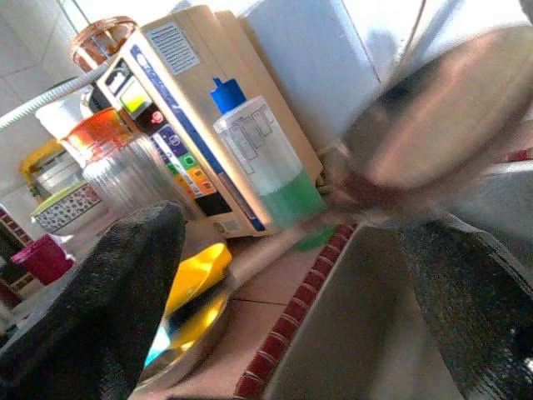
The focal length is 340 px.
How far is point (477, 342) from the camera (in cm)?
6.6
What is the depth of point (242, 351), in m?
0.30
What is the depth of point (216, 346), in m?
0.32
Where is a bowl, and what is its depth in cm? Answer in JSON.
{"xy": [75, 207], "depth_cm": 43.8}
